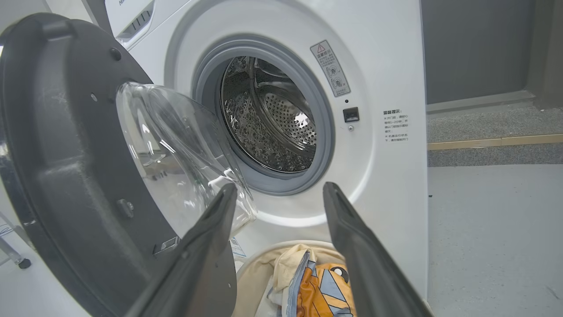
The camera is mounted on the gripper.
Tell me the distance between the camera and the surface at (152, 244). No need to be exact.

19cm

Looking from the camera, how much further away is the wooden strip @ (492, 141) than the surface at (285, 254)? No need to be exact.

35cm

Assess if the surface at (419, 171) is at a larger distance from the camera than the surface at (111, 199).

yes

Less than 65cm from the camera: is that where the surface at (337, 102) is?

yes

How distant is the wooden strip @ (492, 141) from the surface at (337, 102)? No need to be exact.

89cm

